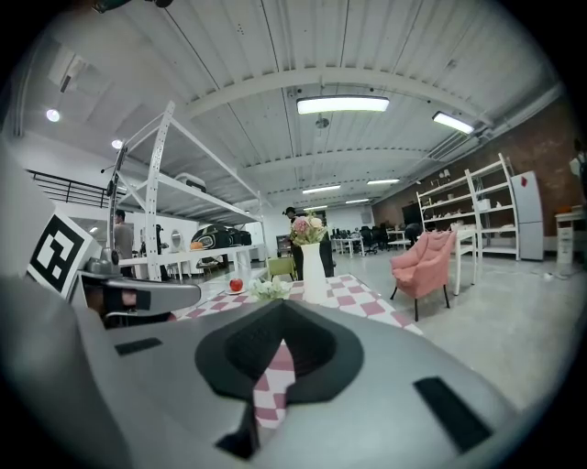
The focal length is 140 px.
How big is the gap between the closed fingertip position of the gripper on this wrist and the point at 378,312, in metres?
0.429

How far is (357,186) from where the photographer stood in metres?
4.904

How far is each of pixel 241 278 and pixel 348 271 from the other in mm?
2705

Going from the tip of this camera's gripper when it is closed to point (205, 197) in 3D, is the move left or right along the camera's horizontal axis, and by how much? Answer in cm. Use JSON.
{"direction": "left", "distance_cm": 59.1}

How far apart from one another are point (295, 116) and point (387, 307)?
2.523 meters

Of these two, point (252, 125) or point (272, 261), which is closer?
point (252, 125)

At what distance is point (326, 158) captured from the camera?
2915mm

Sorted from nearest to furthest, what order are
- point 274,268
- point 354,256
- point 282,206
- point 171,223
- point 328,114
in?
point 328,114, point 274,268, point 171,223, point 354,256, point 282,206

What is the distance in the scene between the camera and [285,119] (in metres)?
1.823

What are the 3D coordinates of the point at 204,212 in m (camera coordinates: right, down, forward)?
(-0.853, -0.230, 1.338)

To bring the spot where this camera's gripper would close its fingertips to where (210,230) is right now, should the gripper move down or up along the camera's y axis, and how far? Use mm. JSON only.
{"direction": "up", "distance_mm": 85}

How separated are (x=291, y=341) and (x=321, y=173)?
440.1 cm

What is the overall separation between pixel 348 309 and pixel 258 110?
2.416 m

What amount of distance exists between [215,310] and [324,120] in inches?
88.31

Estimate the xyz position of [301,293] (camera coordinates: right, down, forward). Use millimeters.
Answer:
(75, 290, 636)

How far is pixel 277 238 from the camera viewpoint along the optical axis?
555.7cm

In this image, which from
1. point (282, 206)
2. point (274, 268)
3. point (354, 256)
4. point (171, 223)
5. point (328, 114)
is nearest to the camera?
point (328, 114)

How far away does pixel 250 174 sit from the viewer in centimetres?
321.4

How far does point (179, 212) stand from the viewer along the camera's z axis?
1194mm

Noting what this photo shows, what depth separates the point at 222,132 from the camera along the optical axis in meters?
1.859

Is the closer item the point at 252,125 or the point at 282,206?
the point at 252,125

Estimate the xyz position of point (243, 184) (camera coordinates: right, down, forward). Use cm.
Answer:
(-56.3, -65.9, 175.2)

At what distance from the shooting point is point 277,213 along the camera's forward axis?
18.477 ft

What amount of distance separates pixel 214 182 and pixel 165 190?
930mm

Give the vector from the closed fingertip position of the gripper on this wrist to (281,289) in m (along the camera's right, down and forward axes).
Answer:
(-0.013, 0.182, 0.458)

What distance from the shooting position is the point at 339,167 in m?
3.598

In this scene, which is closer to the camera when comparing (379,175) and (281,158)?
(281,158)
